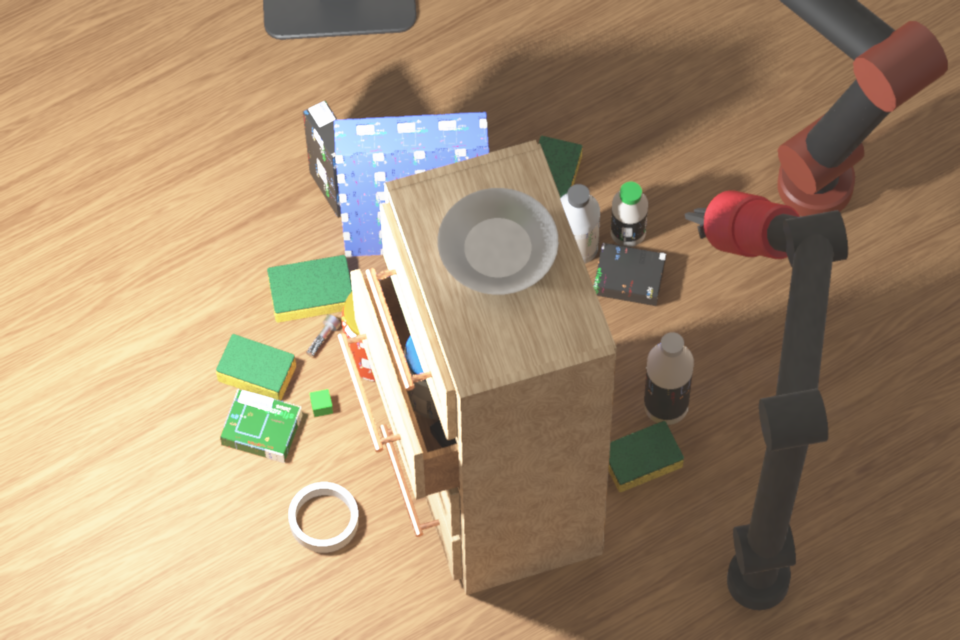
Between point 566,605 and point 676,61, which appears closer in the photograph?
point 566,605

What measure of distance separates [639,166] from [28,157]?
0.86 m

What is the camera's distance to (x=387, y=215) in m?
3.86

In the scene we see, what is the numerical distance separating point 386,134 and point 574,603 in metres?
0.67

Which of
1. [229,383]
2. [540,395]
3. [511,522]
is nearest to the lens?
[540,395]

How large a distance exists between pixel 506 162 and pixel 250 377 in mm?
667

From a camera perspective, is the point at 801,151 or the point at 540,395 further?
the point at 801,151

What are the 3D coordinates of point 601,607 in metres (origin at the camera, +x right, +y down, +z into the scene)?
(0.160, 0.378, 4.271)

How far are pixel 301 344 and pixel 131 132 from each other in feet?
1.37

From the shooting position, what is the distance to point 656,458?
14.215ft

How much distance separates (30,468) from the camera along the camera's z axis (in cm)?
436.8

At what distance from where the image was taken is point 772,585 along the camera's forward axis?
13.927 feet

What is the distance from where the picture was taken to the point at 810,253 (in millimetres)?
3998

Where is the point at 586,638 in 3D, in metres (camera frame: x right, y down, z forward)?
(0.139, 0.417, 4.251)

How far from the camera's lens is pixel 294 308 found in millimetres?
4436

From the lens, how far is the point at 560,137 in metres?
4.59

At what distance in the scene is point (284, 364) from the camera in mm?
4394
